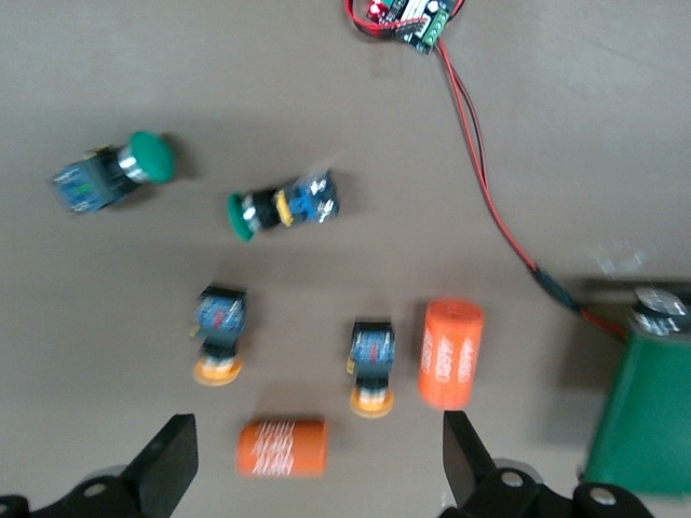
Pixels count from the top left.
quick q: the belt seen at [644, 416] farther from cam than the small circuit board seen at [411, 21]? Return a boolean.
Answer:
true
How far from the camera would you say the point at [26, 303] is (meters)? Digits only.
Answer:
0.371
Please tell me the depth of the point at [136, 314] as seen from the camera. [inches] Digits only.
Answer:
14.7
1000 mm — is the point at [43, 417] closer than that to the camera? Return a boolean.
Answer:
true
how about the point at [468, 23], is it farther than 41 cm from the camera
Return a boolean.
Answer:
false
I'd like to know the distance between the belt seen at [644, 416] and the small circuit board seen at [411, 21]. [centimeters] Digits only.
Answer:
33.3
